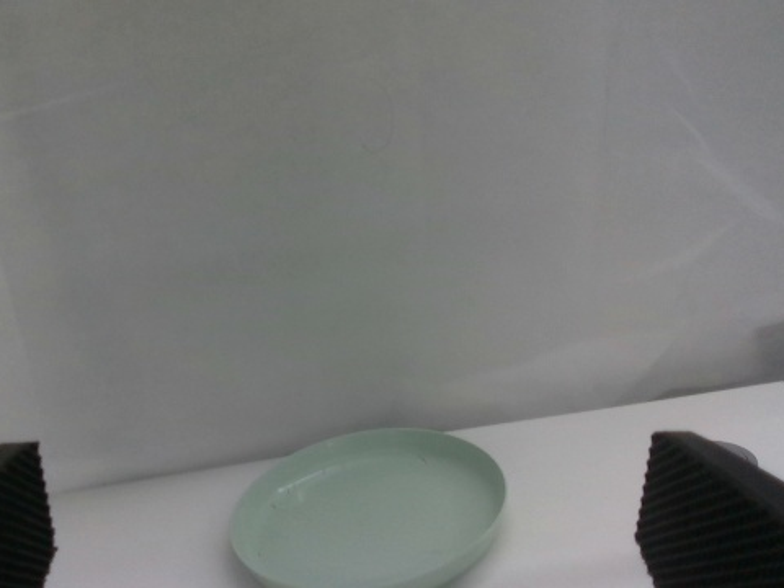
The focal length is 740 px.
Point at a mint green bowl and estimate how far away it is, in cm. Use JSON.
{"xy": [369, 515], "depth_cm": 50.6}
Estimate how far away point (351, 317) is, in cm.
60.4
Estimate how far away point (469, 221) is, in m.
0.586
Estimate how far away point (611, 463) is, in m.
0.522
